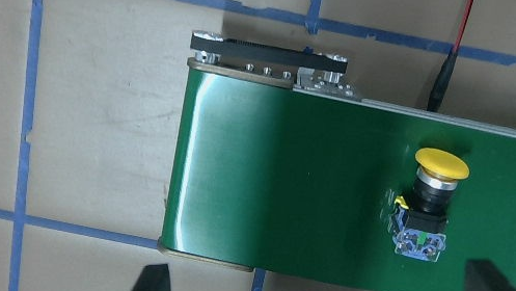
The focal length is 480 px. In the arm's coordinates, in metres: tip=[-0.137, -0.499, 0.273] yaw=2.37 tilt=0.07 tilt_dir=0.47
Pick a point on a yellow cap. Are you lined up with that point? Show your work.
Yellow cap: at (442, 164)
Where the gripper would land: (300, 128)
Error right in the picture ≈ 0.102 m
Error up in the picture ≈ -0.025 m
Picture right, in the arm's axes = (cos(yaw), sin(yaw)) = (cos(2.37), sin(2.37)) = (-0.717, 0.697)
Picture up, in the arm's axes = (-sin(yaw), cos(yaw)) = (-0.697, -0.717)
Move = error right · picture right + error up · picture up = 0.102 · (-0.717, 0.697) + (-0.025) · (-0.697, -0.717) = (-0.056, 0.089) m
Goal = tip + move = (-0.137, -0.499) + (-0.056, 0.089) = (-0.193, -0.410) m
Distance to move = √((-0.056)² + 0.089²) = 0.105 m
Lined up (within 0.02 m)? 0.105 ≥ 0.02, so no
